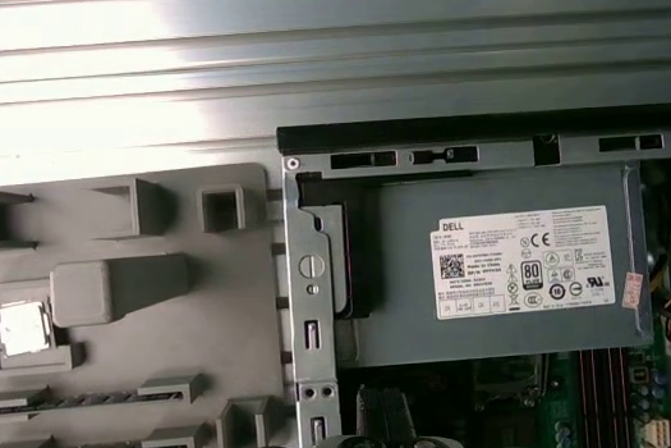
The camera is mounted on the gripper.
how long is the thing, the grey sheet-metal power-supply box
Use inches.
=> Roughly 4 in.
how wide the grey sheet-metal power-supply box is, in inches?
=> Roughly 3 in.
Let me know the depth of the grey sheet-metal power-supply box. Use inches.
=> Roughly 8 in.
